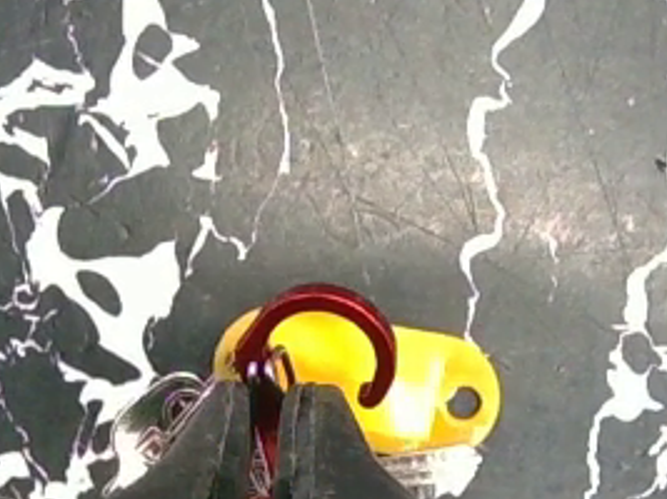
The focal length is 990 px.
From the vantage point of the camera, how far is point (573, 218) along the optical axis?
0.171 meters

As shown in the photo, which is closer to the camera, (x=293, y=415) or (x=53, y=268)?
(x=293, y=415)

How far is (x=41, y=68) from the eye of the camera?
0.566ft

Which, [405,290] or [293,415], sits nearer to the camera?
[293,415]

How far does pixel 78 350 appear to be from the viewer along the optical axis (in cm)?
17.1

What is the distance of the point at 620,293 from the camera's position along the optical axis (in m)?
0.171

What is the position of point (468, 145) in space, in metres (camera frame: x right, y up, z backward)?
(0.023, 0.018, -0.172)

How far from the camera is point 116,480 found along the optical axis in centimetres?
17.0

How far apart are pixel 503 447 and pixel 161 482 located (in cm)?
8.4

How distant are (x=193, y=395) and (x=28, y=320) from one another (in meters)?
0.032

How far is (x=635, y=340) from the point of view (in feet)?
0.559

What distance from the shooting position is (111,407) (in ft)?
0.559

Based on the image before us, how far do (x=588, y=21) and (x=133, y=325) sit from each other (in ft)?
0.312

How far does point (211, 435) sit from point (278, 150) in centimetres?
6.7

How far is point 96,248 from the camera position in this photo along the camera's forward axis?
0.562ft

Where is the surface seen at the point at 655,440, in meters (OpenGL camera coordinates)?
(0.056, -0.033, -0.170)

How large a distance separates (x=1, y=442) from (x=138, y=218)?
1.82 inches

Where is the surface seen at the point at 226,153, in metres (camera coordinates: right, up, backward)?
(-0.019, 0.017, -0.172)

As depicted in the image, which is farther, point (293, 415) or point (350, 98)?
point (350, 98)

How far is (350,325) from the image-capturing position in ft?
0.469

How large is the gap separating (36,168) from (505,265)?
8.4cm
